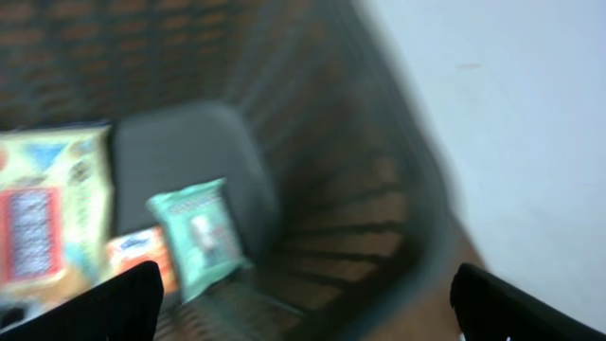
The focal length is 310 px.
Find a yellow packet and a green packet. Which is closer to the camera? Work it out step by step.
Yellow packet: pixel (52, 208), depth ≈ 29.8 cm
Green packet: pixel (201, 237), depth ≈ 36.4 cm
Comparison: 29.8 < 36.4
Answer: yellow packet
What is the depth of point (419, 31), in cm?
52.9
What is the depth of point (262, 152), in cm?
43.8
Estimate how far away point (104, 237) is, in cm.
32.2
